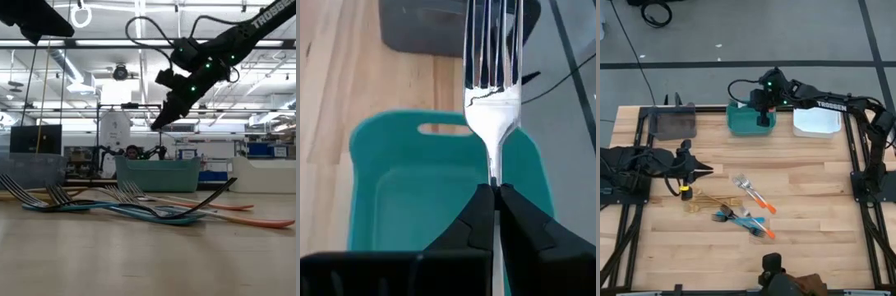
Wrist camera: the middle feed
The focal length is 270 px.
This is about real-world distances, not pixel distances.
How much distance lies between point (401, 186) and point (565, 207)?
1149 mm

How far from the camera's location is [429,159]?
24.6 cm

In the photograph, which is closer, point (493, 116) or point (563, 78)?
point (493, 116)

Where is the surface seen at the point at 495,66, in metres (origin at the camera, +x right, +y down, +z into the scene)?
(0.021, -0.035, 0.113)

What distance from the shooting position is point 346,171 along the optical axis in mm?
251

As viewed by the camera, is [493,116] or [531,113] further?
[531,113]

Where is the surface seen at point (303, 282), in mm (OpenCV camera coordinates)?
(-19, 18, 38)

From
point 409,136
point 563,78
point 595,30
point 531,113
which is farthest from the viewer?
point 595,30

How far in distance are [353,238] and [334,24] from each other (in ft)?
0.842

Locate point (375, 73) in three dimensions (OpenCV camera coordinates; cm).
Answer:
(-8.0, -8.2, 30.5)

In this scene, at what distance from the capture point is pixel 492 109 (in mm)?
112

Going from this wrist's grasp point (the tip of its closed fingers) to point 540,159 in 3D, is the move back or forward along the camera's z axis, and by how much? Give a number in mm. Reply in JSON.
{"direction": "forward", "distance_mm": 97}

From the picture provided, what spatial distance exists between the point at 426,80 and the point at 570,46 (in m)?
1.787

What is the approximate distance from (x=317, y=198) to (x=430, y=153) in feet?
0.333

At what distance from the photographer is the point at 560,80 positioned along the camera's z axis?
5.181 ft

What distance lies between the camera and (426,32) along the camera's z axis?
30.4 centimetres

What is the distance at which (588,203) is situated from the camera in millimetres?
1233

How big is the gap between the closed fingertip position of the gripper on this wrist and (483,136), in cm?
2.5

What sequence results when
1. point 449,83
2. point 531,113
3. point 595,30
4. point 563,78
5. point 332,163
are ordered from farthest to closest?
point 595,30
point 563,78
point 531,113
point 449,83
point 332,163

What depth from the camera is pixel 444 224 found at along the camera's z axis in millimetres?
245

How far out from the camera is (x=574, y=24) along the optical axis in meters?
1.893

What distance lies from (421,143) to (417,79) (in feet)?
0.385

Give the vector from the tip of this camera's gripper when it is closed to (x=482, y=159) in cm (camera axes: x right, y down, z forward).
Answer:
(1.3, -0.8, 15.3)

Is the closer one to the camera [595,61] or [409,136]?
[409,136]

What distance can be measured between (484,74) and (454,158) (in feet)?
0.477

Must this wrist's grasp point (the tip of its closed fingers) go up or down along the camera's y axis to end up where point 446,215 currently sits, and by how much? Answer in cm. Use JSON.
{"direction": "down", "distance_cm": 4.4}

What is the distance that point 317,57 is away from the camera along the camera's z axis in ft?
0.977
